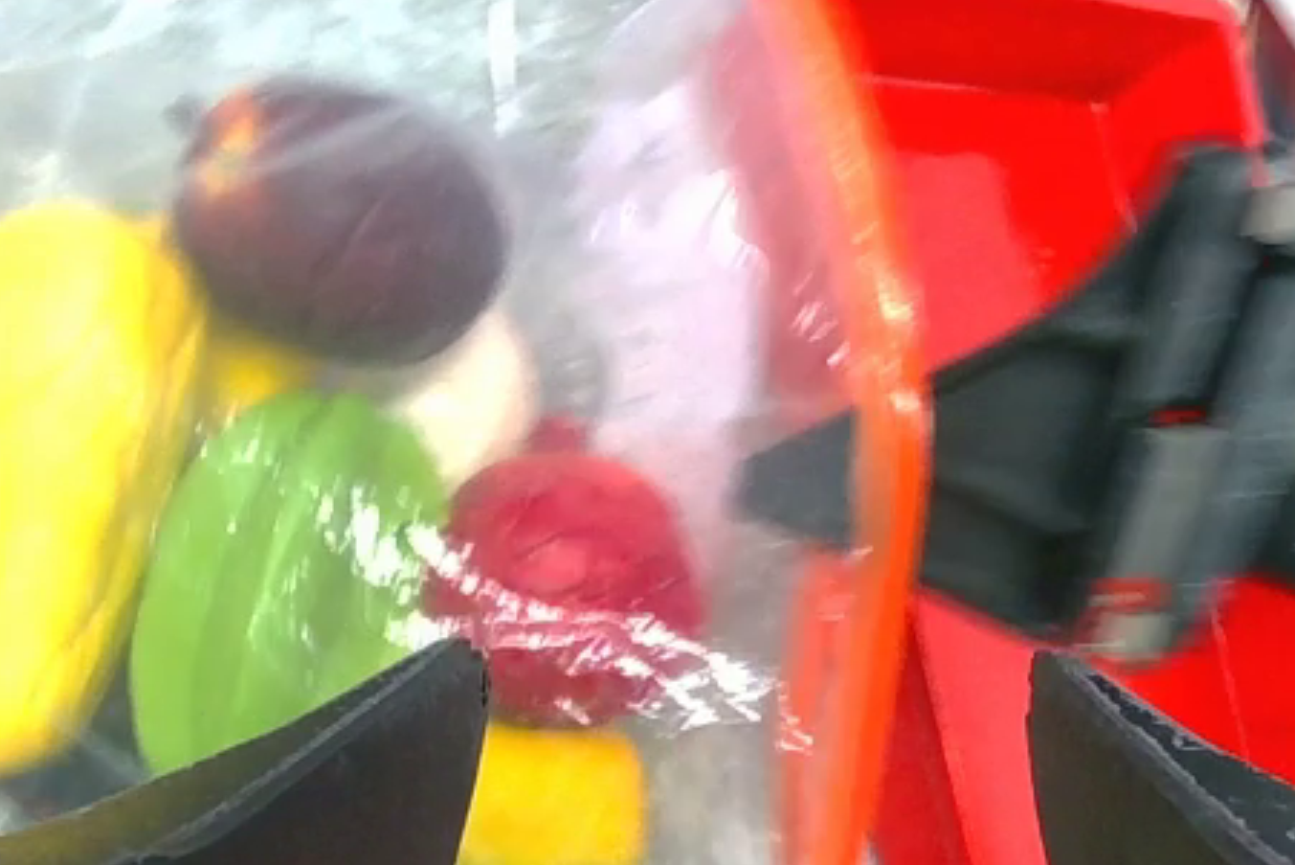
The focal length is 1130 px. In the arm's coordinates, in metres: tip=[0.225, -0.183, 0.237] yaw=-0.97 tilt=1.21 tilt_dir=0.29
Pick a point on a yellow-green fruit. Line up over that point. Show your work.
Yellow-green fruit: pixel (552, 849)
Spot straight below the gripper: (291, 726)
Gap right in the image ≈ 0.029 m
Gap up in the image ≈ -0.030 m
Image right, in the arm's axes = (cos(yaw), sin(yaw)) = (cos(-0.97), sin(-0.97)) = (0.565, -0.825)
Image up, in the arm's axes = (-sin(yaw), cos(yaw)) = (0.825, 0.565)
Move = gap right × image right + gap up × image up = 0.029 × (0.565, -0.825) + (-0.030) × (0.825, 0.565) = (-0.008, -0.041) m
Goal = tip + move = (0.225, -0.183) + (-0.008, -0.041) = (0.217, -0.224) m
Distance to move = √((-0.008)² + (-0.041)²) = 0.042 m
Lined up to begin with (within 0.02 m)? 0.042 ≥ 0.02, so no
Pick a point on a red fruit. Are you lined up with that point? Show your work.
Red fruit: pixel (564, 576)
Spot straight below the gripper: (291, 726)
Gap right in the image ≈ 0.024 m
Gap up in the image ≈ 0.031 m
Image right, in the arm's axes = (cos(yaw), sin(yaw)) = (cos(-0.97), sin(-0.97)) = (0.565, -0.825)
Image up, in the arm's axes = (-sin(yaw), cos(yaw)) = (0.825, 0.565)
Move = gap right × image right + gap up × image up = 0.024 × (0.565, -0.825) + 0.031 × (0.825, 0.565) = (0.039, -0.002) m
Goal = tip + move = (0.225, -0.183) + (0.039, -0.002) = (0.264, -0.185) m
Distance to move = √(0.039² + (-0.002)²) = 0.039 m
Lined up (within 0.02 m)? 0.039 ≥ 0.02, so no
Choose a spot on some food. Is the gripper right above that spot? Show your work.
Food: pixel (53, 337)
Spot straight below the gripper: (291, 726)
Gap right in the image ≈ -0.077 m
Gap up in the image ≈ 0.072 m
Image right, in the arm's axes = (cos(yaw), sin(yaw)) = (cos(-0.97), sin(-0.97)) = (0.565, -0.825)
Image up, in the arm's axes = (-sin(yaw), cos(yaw)) = (0.825, 0.565)
Move = gap right × image right + gap up × image up = -0.077 × (0.565, -0.825) + 0.072 × (0.825, 0.565) = (0.016, 0.104) m
Goal = tip + move = (0.225, -0.183) + (0.016, 0.104) = (0.241, -0.079) m
Distance to move = √(0.016² + 0.104²) = 0.105 m
Lined up (within 0.02 m)? 0.105 ≥ 0.02, so no
